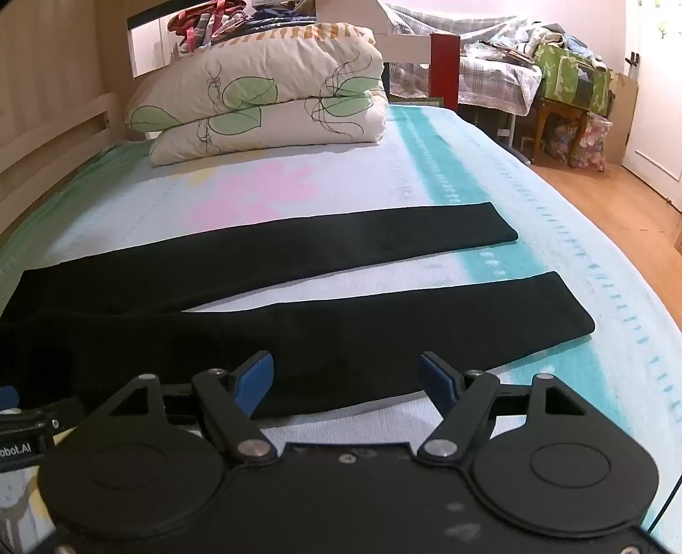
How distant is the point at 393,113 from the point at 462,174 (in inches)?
20.71

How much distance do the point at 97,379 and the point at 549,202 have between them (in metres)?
0.66

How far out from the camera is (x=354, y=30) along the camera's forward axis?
0.56 meters

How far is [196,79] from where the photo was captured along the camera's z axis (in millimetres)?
554

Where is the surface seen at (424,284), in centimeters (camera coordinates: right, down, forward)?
(7.8, -0.1, 31.8)

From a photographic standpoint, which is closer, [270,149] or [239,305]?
[239,305]

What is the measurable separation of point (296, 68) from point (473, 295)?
598 millimetres

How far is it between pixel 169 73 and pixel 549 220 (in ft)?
2.78

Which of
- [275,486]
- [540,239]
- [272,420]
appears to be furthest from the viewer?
[540,239]

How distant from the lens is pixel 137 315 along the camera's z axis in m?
0.29

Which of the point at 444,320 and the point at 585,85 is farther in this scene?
the point at 585,85

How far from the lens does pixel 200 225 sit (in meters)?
0.44

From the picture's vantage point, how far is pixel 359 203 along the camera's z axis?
45.1 centimetres

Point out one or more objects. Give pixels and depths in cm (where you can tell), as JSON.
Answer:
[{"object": "wooden stool", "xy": [541, 131]}, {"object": "bed", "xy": [426, 179], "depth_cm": 50.8}]

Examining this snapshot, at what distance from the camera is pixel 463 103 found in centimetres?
129.0

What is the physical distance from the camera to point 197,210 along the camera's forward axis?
18.75 inches

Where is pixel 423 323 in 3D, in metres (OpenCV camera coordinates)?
(0.069, 0.034, 0.282)

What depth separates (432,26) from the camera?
1447 mm
